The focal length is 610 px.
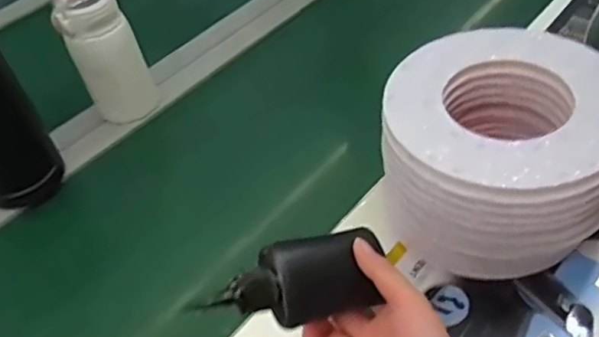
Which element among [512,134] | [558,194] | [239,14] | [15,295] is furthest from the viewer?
[239,14]

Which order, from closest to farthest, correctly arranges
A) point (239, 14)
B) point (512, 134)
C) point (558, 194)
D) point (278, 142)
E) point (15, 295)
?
point (558, 194), point (512, 134), point (15, 295), point (278, 142), point (239, 14)

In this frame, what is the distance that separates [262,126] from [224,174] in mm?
75

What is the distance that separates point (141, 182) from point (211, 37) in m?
0.250

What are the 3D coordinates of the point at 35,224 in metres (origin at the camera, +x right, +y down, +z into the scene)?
(-0.285, 0.061, 0.692)

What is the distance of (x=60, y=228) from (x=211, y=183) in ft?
0.573

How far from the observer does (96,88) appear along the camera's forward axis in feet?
2.413

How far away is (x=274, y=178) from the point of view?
0.768 metres

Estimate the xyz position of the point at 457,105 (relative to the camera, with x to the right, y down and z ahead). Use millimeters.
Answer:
(138, -55, 527)

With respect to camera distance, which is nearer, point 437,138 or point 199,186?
point 437,138

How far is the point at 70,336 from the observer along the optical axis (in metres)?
0.698

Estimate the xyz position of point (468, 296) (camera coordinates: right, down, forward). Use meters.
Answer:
(0.144, 0.108, 0.509)

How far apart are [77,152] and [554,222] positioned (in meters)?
0.533

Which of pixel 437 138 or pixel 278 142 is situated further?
pixel 278 142

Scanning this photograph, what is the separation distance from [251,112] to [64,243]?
25.6 centimetres

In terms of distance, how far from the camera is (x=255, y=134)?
753 mm

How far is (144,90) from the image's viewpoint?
2.465 feet

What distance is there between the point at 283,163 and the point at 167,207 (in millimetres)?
149

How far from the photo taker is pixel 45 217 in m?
0.698

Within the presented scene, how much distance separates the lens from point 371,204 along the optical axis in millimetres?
589

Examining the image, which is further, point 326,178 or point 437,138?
point 326,178

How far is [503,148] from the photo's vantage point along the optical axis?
44.6 centimetres

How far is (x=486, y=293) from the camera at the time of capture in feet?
1.651
